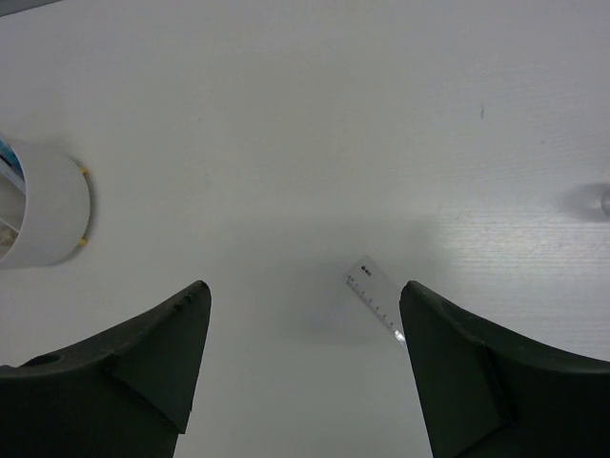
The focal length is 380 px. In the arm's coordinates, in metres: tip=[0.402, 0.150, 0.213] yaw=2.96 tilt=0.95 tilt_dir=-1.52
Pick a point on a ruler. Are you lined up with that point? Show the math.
Ruler: pixel (367, 281)
Spot straight below the gripper: (377, 271)
Gap right in the image ≈ -0.010 m
Gap up in the image ≈ -0.010 m
Image right, in the arm's axes = (cos(yaw), sin(yaw)) = (cos(2.96), sin(2.96)) = (-0.984, 0.181)
Image up, in the arm's axes = (-sin(yaw), cos(yaw)) = (-0.181, -0.984)
Move = gap right × image right + gap up × image up = -0.010 × (-0.984, 0.181) + (-0.010) × (-0.181, -0.984) = (0.012, 0.008) m
New position = tip + move = (0.402, 0.150) + (0.012, 0.008) = (0.414, 0.158) m
Length of the move = √(0.012² + 0.008²) = 0.014 m
Lined up (within 0.02 m)? 0.014 < 0.02, so yes
